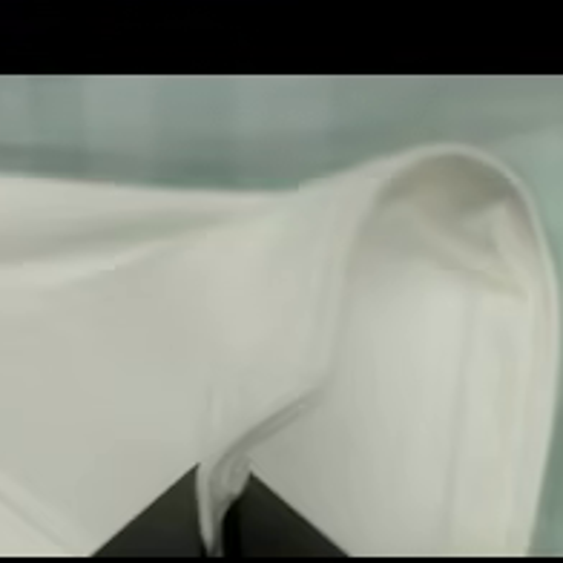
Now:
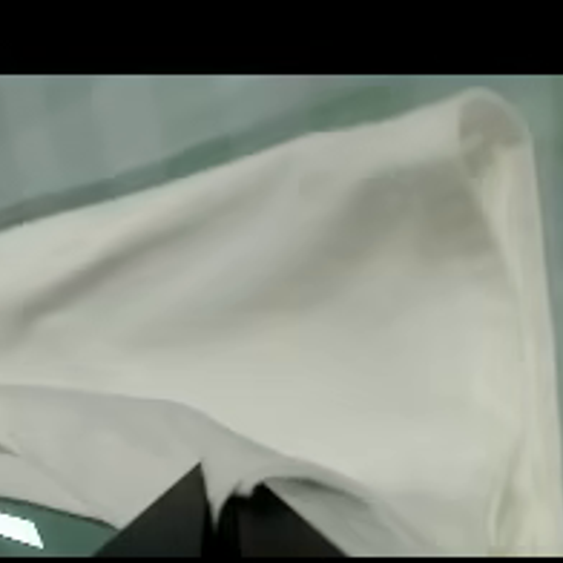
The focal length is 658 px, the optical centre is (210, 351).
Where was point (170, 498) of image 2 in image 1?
on the gripper
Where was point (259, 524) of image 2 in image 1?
on the gripper
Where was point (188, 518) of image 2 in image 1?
on the gripper
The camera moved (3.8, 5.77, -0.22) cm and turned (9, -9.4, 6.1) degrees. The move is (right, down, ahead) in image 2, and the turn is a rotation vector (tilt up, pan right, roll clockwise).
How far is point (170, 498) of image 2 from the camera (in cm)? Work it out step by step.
Match in image 1: it moves with the camera, so can't triangulate
Depth ≈ 16.4 cm
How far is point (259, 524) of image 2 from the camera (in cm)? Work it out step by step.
Match in image 1: it moves with the camera, so can't triangulate
Depth ≈ 14.8 cm
